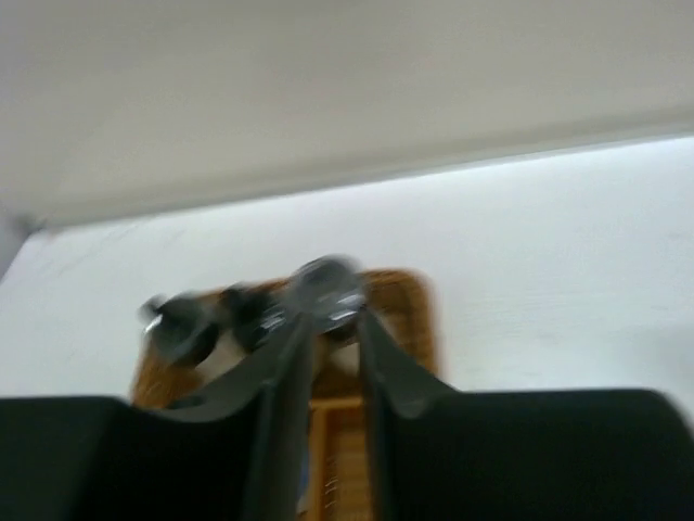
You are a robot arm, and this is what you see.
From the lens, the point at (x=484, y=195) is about fifty-two centimetres away.
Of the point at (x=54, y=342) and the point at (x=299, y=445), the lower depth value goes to the point at (x=299, y=445).
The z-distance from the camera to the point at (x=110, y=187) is sixty-five centimetres.
